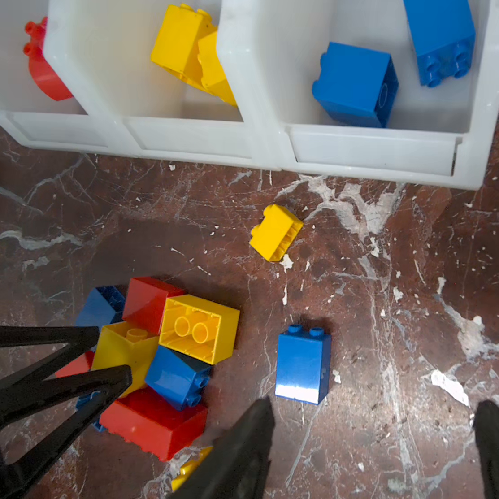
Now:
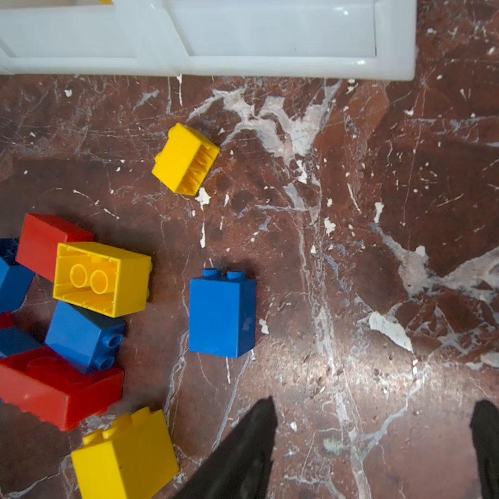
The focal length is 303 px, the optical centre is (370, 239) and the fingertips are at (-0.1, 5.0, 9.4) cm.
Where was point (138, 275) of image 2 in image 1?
[231, 327]
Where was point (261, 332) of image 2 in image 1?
[334, 381]
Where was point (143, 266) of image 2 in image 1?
[234, 319]
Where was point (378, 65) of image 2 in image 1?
[453, 180]
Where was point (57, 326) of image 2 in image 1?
[157, 368]
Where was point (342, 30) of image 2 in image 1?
[428, 157]
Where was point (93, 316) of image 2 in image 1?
[190, 361]
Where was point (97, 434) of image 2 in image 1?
[188, 464]
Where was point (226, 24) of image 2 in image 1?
[332, 144]
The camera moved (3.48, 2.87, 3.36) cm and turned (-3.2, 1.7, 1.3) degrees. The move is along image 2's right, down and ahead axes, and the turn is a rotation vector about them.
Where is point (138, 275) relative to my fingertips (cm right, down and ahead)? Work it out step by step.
Same point in image 1: (231, 327)
Lens distortion: small
Without the rotation = (231, 327) rotated by (3.2, -1.7, -1.3) degrees = (224, 313)
Disparity in x = 224 - 138 = 86 px
Pixels from centre = 224 - 370 = -146 px
Depth = (focal length * move right - pixels from centre * move ahead) / disparity = (303 * 3.48 - (-146) * 3.36) / 86 = (1054.44 - (-490.56)) / 86 = 1545 / 86 = 18.0 cm
Right of the camera ≈ -13.8 cm
Down from the camera ≈ 1.9 cm
From the fingertips = (right, down, depth) - fingertips = (-13.8, 1.9, 18.0) - (-0.1, 5.0, 9.4) = (-13.7, -3.1, 8.6) cm
If I closed now, would that point be between the fingertips? no
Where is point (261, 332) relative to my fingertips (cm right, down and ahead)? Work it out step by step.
Same point in image 1: (334, 381)
Lens distortion: small
Without the rotation = (334, 381) rotated by (3.2, -1.7, -1.3) degrees = (329, 362)
Disparity in x = 329 - 261 = 68 px
Pixels from centre = 329 - 370 = -41 px
Depth = (focal length * move right - pixels from centre * move ahead) / disparity = (303 * 3.48 - (-41) * 3.36) / 68 = (1054.44 - (-137.76)) / 68 = 1192.2 / 68 = 17.5 cm
Right of the camera ≈ -6.3 cm
Down from the camera ≈ 5.0 cm
From the fingertips = (right, down, depth) - fingertips = (-6.3, 5.0, 17.5) - (-0.1, 5.0, 9.4) = (-6.2, 0.0, 8.1) cm
If I closed now, would that point be between the fingertips? no
